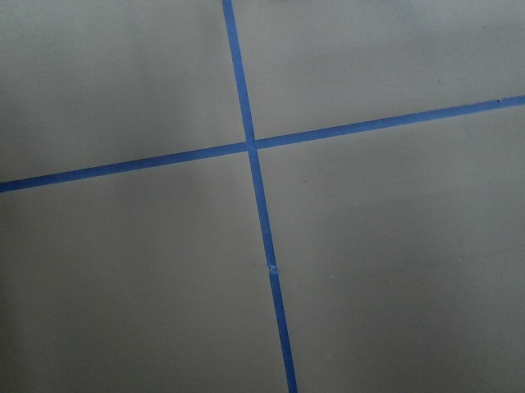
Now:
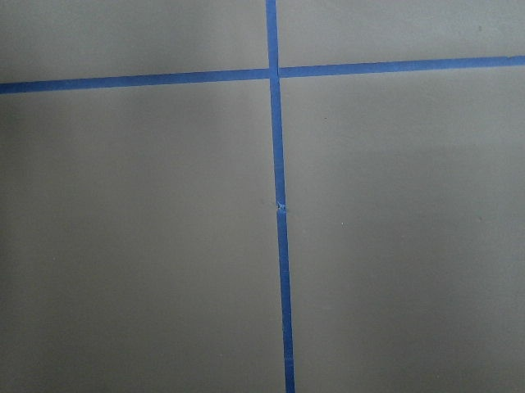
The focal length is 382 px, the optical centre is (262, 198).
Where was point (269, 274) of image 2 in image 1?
[268, 332]
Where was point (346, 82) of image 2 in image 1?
[320, 146]
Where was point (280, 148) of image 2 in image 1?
[265, 214]
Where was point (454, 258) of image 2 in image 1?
[442, 297]
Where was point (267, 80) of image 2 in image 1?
[246, 153]
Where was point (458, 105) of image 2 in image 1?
[428, 155]
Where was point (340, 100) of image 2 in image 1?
[316, 163]
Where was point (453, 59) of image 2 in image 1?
[418, 113]
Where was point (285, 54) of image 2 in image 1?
[260, 127]
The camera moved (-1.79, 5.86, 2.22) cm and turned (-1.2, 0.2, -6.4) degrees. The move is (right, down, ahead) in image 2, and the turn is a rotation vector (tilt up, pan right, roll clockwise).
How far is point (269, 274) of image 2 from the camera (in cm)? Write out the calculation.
In image 1: (268, 332)
Lens distortion: small
With the camera's turn undone = (268, 332) rotated by (1.2, -0.2, 6.4) degrees = (252, 323)
Parallax in y = 323 − 274 = 49 px
Pixels from centre = 323 − 198 = 125 px
Depth = (focal length × move down − pixels from centre × move ahead) ÷ parallax = (382 × 5.86 − 125 × 2.22) ÷ 49 = (2238.52 − 277.5) ÷ 49 = 1961.02 ÷ 49 = 40.0 cm
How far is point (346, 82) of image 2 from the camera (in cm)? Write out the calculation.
In image 1: (320, 146)
Lens distortion: small
With the camera's turn undone = (320, 146) rotated by (1.2, -0.2, 6.4) degrees = (325, 145)
Parallax in y = 145 − 82 = 63 px
Pixels from centre = 145 − 198 = -53 px
Depth = (focal length × move down − pixels from centre × move ahead) ÷ parallax = (382 × 5.86 − (-53) × 2.22) ÷ 63 = (2238.52 − (-117.66)) ÷ 63 = 2356.18 ÷ 63 = 37.4 cm
